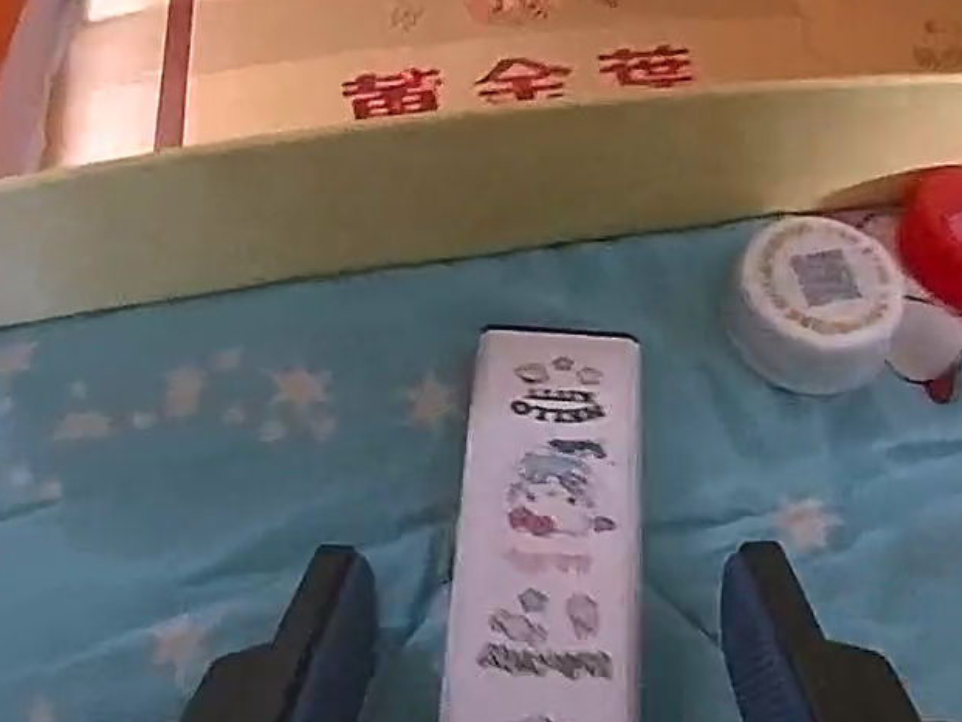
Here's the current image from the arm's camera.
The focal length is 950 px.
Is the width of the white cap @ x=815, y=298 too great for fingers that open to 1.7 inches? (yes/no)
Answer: no
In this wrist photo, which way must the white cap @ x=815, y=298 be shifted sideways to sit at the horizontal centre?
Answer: left
